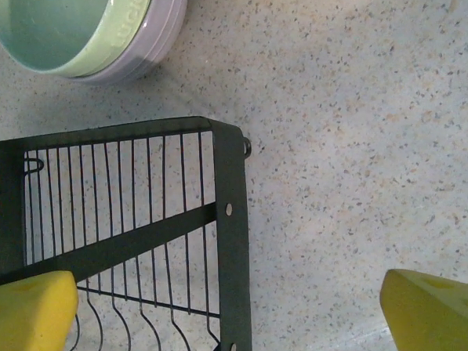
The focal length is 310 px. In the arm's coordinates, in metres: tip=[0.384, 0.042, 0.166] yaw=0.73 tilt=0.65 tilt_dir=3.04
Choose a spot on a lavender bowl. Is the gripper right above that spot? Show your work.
Lavender bowl: pixel (163, 29)
Going straight down, the gripper lands at: (319, 219)
Error right in the picture ≈ -0.102 m
Error up in the picture ≈ 0.144 m
Picture right, in the arm's axes = (cos(yaw), sin(yaw)) = (cos(0.73), sin(0.73)) = (0.745, 0.667)
Picture up, in the arm's axes = (-sin(yaw), cos(yaw)) = (-0.667, 0.745)
Move = error right × picture right + error up × picture up = -0.102 × (0.745, 0.667) + 0.144 × (-0.667, 0.745) = (-0.172, 0.039) m
Goal = tip + move = (0.384, 0.042) + (-0.172, 0.039) = (0.212, 0.081) m
Distance to move = √((-0.172)² + 0.039²) = 0.176 m
Lined up (within 0.02 m)? 0.176 ≥ 0.02, so no
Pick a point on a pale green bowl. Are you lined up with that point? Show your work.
Pale green bowl: pixel (50, 22)
Going straight down, the gripper lands at: (319, 219)
Error right in the picture ≈ -0.216 m
Error up in the picture ≈ 0.170 m
Picture right, in the arm's axes = (cos(yaw), sin(yaw)) = (cos(0.73), sin(0.73)) = (0.745, 0.667)
Picture up, in the arm's axes = (-sin(yaw), cos(yaw)) = (-0.667, 0.745)
Move = error right × picture right + error up × picture up = -0.216 × (0.745, 0.667) + 0.170 × (-0.667, 0.745) = (-0.274, -0.017) m
Goal = tip + move = (0.384, 0.042) + (-0.274, -0.017) = (0.110, 0.025) m
Distance to move = √((-0.274)² + (-0.017)²) = 0.275 m
Lined up (within 0.02 m)? 0.275 ≥ 0.02, so no
